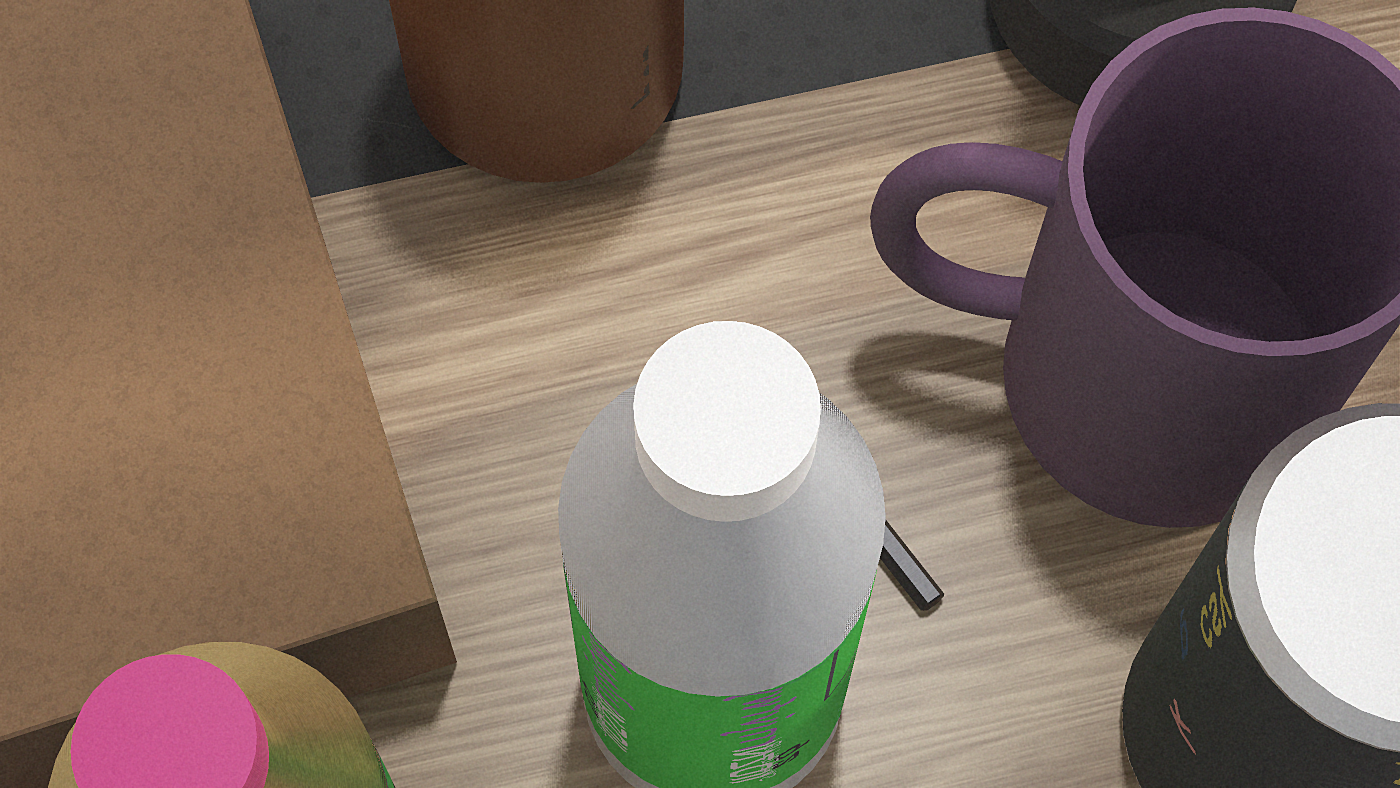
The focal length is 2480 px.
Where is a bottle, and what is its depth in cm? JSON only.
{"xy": [719, 563], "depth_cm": 41.6}
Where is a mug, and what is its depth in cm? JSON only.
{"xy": [1215, 228], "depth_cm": 58.9}
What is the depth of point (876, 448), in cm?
58.0
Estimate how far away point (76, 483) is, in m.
0.522
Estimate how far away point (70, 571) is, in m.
0.515
